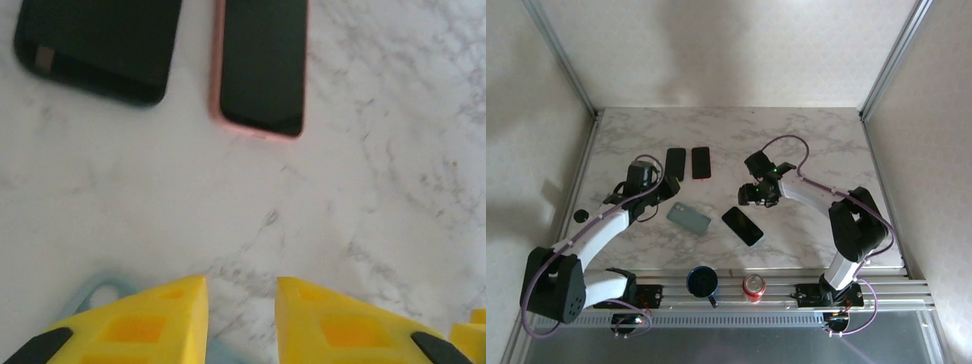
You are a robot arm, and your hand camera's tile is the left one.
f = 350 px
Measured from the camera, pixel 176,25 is 8.0 inches away.
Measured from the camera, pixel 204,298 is 3.5 inches away.
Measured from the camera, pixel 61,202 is 6.7 inches away.
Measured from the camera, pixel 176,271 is 7.8 inches away.
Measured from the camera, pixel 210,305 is 8.3 inches away.
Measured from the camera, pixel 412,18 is 14.5 inches away.
